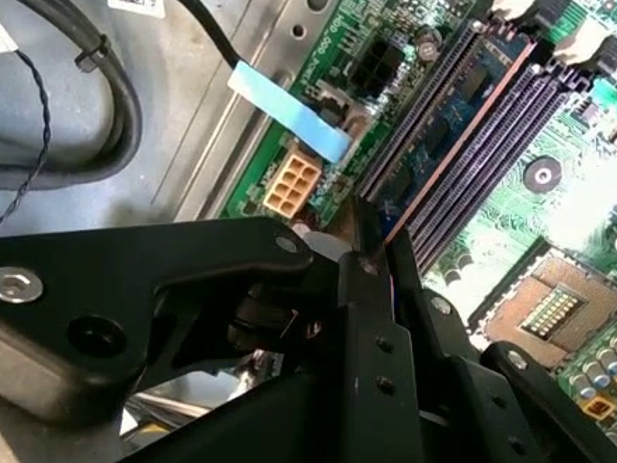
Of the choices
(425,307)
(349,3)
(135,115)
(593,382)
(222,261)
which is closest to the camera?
(222,261)

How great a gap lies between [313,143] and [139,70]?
6.6cm

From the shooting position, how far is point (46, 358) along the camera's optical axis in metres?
0.06

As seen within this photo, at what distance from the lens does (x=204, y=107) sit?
181 millimetres

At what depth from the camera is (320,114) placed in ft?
0.52

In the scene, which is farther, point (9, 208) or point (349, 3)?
point (9, 208)

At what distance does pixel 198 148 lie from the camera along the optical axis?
18.6cm

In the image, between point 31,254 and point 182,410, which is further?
point 182,410

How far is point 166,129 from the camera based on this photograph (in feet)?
0.60

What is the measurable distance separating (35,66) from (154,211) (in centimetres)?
5.7

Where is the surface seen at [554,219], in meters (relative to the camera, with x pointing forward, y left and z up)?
(0.177, -0.081, 0.004)

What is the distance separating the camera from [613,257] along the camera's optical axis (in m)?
0.18

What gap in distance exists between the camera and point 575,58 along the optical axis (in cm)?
13.9

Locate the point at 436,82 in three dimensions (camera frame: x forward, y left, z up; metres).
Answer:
(0.153, -0.036, 0.041)

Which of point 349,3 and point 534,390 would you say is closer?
point 534,390

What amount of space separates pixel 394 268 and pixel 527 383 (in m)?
0.04

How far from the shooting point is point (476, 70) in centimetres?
15.0

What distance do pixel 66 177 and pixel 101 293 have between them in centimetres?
12.1

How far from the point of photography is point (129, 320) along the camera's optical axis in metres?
0.07

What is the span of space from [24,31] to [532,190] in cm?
16.0

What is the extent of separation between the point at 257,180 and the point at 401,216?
0.156 feet

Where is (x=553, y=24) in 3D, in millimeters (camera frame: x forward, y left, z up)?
(132, -60, 50)

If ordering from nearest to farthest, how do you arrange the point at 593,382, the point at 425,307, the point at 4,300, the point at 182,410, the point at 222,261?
the point at 4,300
the point at 222,261
the point at 425,307
the point at 593,382
the point at 182,410
